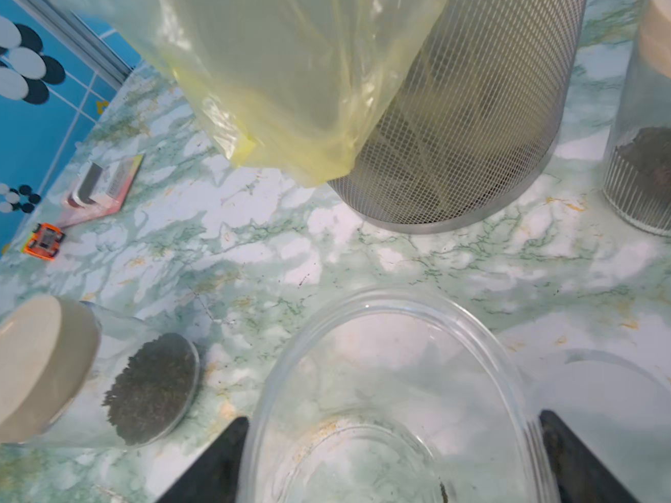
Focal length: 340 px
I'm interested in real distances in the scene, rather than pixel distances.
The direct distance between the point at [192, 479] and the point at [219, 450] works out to 0.4 inches.
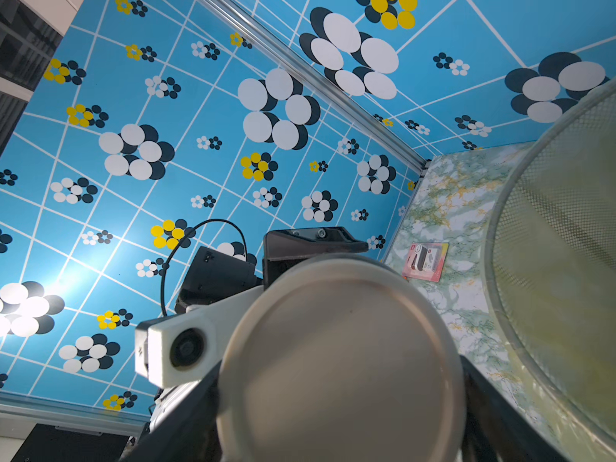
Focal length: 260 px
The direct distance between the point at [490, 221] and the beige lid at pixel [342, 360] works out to 9.1 inches.
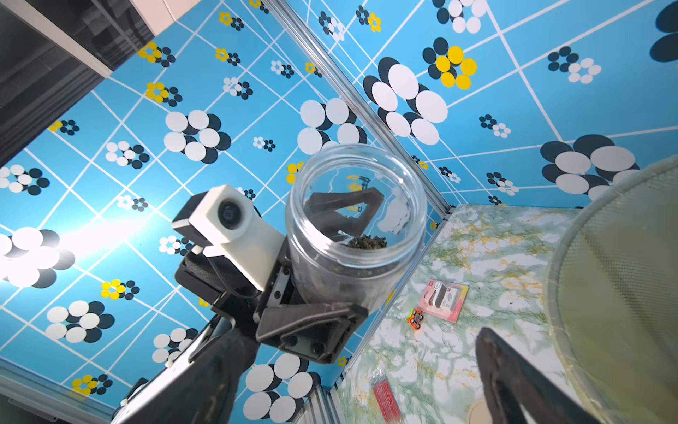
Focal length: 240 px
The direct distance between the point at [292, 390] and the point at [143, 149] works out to 29.7 inches.
